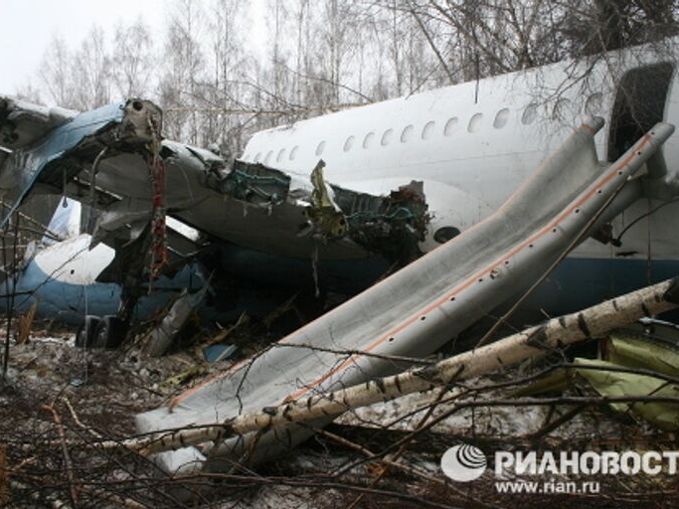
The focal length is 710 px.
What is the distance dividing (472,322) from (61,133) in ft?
13.6

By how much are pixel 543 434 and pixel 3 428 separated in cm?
317

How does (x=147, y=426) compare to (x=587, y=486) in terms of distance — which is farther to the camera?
(x=147, y=426)

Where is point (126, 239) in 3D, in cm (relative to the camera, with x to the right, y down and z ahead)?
(-247, -18, 819)

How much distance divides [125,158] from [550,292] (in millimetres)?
4318

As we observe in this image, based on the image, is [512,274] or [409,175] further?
[409,175]

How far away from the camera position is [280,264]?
30.6ft

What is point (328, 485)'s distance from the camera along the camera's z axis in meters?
2.85

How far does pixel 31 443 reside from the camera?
12.3ft

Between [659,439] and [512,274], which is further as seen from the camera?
[512,274]

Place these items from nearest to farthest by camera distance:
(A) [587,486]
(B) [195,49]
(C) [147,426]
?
(A) [587,486] → (C) [147,426] → (B) [195,49]

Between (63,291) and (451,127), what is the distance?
6.57 metres

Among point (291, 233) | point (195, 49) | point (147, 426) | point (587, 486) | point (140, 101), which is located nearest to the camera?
point (587, 486)

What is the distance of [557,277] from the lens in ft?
22.5

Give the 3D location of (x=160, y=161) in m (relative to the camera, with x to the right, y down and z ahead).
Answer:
(-1.57, -0.82, 6.19)

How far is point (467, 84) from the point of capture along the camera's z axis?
8.62m

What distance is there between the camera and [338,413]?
139 inches

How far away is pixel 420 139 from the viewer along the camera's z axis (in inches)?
345

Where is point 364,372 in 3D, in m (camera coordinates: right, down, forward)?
(0.15, 0.73, 4.40)

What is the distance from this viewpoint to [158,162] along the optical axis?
6149mm

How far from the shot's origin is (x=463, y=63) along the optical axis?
27.8 feet

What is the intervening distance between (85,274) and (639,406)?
8747 millimetres

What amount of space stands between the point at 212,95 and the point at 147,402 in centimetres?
2142
